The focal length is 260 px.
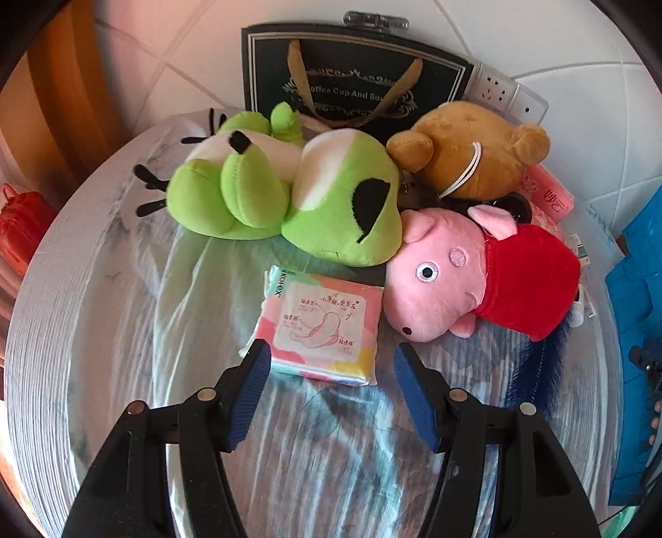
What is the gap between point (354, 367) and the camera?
0.148 m

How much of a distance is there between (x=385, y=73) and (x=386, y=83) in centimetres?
1.3

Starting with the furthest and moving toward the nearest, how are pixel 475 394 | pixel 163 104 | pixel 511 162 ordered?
pixel 163 104 → pixel 475 394 → pixel 511 162

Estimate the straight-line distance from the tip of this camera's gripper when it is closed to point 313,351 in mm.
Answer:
21

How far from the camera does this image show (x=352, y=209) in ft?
0.509

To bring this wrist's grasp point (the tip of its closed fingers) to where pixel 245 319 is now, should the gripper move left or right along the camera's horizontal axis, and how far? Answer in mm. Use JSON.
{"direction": "left", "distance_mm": 67}

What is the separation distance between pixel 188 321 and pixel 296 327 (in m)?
0.098

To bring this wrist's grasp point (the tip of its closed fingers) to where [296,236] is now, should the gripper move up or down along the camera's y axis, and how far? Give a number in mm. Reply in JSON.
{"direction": "up", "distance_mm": 65}

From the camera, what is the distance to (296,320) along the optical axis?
155 mm

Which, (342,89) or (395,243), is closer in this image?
(395,243)

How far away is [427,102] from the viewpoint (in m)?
0.236

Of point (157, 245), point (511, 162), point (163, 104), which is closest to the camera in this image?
point (511, 162)

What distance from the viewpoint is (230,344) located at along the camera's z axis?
0.602 ft

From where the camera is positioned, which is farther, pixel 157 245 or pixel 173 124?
pixel 173 124

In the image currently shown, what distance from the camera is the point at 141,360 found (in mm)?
165

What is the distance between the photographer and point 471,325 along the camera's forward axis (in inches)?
8.04

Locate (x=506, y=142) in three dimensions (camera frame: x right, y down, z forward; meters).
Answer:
(0.134, -0.104, 0.137)

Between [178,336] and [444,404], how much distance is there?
0.188m

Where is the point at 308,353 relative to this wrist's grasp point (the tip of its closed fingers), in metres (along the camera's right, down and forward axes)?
(-0.012, 0.009, 0.017)

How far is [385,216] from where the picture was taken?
0.163 metres

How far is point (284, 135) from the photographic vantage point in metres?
0.204

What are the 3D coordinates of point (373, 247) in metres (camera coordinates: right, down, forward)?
(0.030, -0.022, 0.170)

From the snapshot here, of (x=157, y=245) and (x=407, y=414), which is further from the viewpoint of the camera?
(x=157, y=245)

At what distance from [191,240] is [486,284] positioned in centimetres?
25.4

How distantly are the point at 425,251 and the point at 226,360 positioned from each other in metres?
0.169

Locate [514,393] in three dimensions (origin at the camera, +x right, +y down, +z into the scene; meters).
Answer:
(0.181, 0.111, 0.182)

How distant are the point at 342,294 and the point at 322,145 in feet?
0.346
